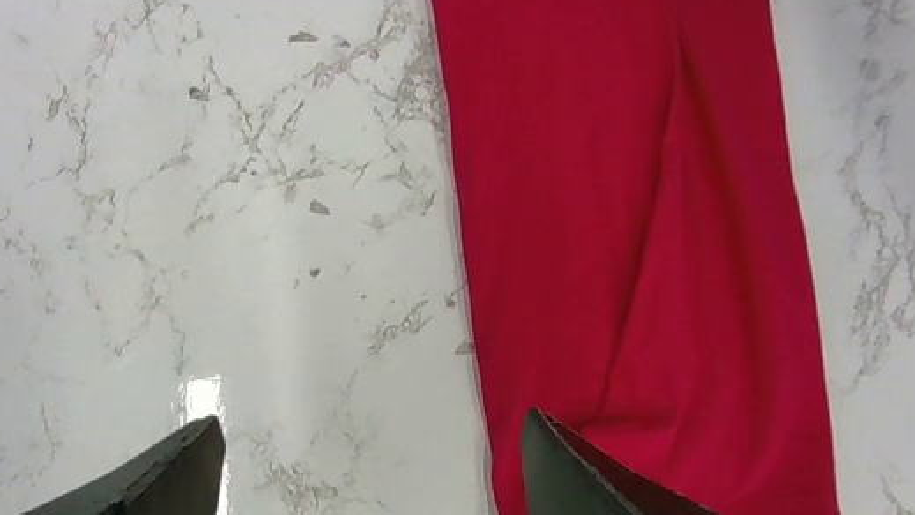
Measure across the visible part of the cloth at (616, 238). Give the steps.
Real span ≈ 18.7 cm
Edges: (465, 258), (799, 216)
Apparent span = sqrt((799 - 465)^2 + (258 - 216)^2) = 337 px
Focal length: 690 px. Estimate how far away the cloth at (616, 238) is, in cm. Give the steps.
Depth = focal length * real span / apparent span = 690 * 18.7 / 337 = 38.3 cm
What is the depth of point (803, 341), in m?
0.368
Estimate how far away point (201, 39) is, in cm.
35.6
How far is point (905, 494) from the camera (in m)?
0.373
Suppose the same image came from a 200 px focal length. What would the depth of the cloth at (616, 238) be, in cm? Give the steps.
Depth = focal length * real span / apparent span = 200 * 18.7 / 337 = 11.1 cm
